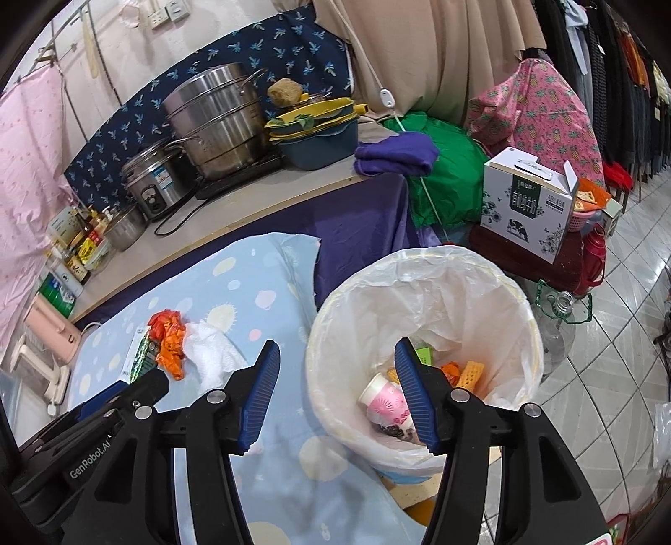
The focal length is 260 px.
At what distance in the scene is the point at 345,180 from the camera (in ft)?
1.69

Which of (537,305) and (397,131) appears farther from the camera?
(397,131)

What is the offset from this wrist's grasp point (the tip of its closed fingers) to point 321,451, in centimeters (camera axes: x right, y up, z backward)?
(-1.7, -13.2, -8.9)

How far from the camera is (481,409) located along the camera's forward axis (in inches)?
2.50

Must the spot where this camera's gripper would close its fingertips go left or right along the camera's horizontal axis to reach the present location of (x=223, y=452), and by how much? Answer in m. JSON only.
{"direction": "left", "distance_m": 0.033}

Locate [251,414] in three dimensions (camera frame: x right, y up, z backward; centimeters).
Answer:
(-2.8, -4.3, -7.4)

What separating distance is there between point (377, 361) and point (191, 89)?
78.2cm

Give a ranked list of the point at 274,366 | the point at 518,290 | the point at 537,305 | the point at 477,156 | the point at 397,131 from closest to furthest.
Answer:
the point at 274,366
the point at 518,290
the point at 537,305
the point at 477,156
the point at 397,131

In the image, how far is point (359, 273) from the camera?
1.073 ft

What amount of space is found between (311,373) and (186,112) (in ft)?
2.32

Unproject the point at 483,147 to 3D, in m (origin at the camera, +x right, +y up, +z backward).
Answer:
(0.548, 0.503, -0.767)

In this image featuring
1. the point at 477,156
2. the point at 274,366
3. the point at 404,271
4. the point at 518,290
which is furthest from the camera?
the point at 477,156

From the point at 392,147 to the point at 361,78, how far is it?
1.585ft

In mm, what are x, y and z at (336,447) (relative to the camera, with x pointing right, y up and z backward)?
(0, -163, -219)

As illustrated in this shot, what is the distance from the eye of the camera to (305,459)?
0.21 meters

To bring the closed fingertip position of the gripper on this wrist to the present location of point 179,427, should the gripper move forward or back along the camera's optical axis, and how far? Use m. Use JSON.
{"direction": "back", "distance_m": 0.067}

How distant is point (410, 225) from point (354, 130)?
321 mm

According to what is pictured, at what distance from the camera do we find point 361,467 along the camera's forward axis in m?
0.20

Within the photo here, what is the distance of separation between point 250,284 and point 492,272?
1.169 feet

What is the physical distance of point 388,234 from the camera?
0.74 meters

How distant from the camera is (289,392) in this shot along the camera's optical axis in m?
0.27

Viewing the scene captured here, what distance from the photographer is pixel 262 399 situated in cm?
8.8

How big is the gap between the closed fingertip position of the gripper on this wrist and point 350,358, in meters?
0.21

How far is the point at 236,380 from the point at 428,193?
2.381 ft

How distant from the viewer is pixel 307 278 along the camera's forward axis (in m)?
0.53

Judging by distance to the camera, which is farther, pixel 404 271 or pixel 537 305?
pixel 537 305

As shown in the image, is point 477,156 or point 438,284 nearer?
point 438,284
